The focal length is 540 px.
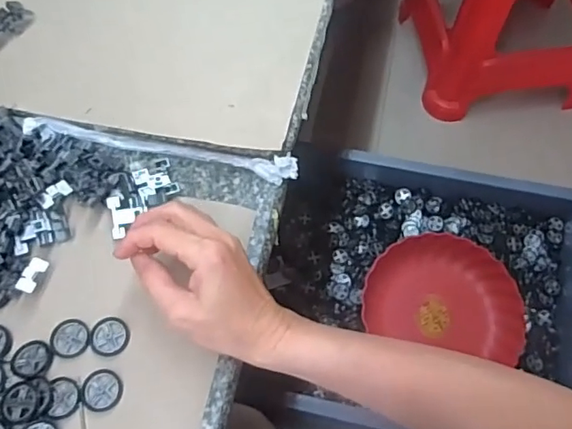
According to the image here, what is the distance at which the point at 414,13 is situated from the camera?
1338 mm

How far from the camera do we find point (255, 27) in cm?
49.4

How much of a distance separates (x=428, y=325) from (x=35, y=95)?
0.65 meters

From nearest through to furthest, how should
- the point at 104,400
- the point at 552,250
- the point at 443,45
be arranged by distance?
the point at 104,400, the point at 552,250, the point at 443,45

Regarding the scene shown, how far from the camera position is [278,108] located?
449 mm

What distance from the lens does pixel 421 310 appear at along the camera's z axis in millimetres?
864

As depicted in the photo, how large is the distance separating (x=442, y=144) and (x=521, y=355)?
2.070 feet

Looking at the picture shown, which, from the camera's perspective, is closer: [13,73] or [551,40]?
[13,73]

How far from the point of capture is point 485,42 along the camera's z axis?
3.729 ft

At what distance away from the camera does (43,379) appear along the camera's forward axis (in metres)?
0.38

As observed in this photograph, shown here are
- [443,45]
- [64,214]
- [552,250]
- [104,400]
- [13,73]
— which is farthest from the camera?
[443,45]

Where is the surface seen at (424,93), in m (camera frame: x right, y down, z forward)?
(0.337, -0.294, 1.318)

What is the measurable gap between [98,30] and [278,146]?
0.22 metres

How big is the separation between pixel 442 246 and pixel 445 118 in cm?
52.4

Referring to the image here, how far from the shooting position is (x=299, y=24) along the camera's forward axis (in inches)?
19.21

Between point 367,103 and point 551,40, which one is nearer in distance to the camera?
point 367,103

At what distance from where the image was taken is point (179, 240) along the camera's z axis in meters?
0.35

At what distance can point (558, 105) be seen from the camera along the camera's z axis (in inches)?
51.15

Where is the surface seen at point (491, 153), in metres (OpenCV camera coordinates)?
(0.494, -0.147, 1.304)

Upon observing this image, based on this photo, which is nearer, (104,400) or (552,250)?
(104,400)

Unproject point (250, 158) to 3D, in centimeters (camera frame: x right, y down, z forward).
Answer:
(-2.9, -4.7, 45.1)

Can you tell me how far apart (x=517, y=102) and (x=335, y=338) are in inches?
45.15

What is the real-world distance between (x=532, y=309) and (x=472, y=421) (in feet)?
1.92
